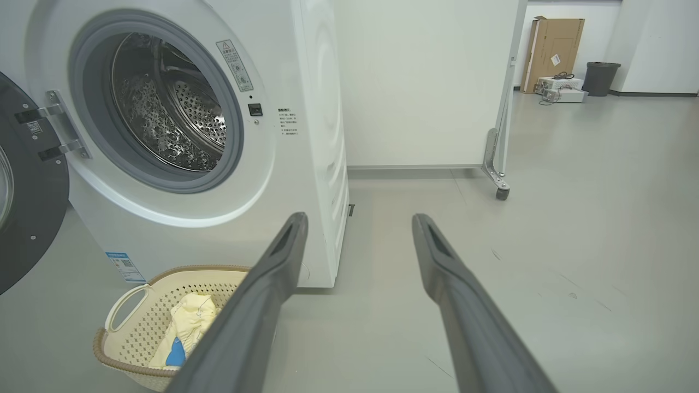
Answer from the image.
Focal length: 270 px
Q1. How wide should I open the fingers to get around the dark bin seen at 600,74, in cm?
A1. Roughly 23 cm

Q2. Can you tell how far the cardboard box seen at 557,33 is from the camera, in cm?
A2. Roughly 238 cm

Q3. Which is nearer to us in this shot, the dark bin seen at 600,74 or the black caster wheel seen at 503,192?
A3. The black caster wheel

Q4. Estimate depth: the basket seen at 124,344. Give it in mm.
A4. Roughly 491 mm

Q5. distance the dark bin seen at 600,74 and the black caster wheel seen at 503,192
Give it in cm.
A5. Roughly 238 cm

